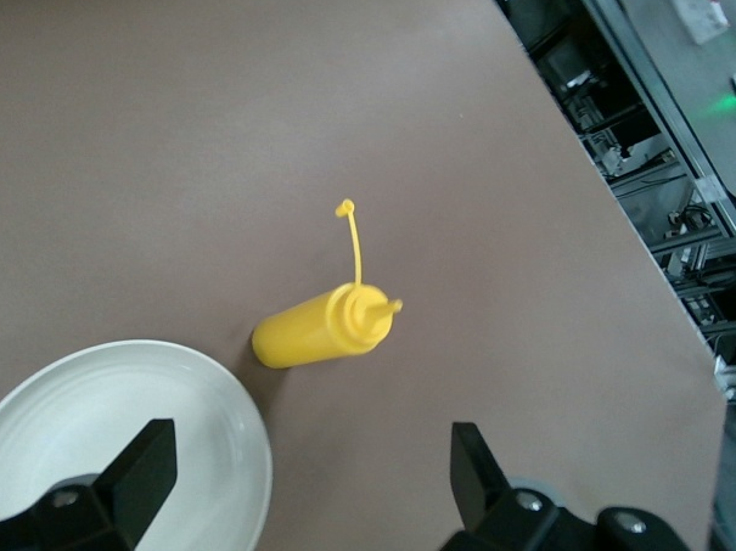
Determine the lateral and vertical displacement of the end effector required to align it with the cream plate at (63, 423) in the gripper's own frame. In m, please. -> left by 0.180 m and down by 0.067 m
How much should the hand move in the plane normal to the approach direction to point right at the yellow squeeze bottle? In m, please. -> right by 0.007 m and up by 0.004 m
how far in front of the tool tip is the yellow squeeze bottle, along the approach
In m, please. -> around 0.141 m
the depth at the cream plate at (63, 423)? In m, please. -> around 0.314 m
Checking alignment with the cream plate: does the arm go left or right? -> left
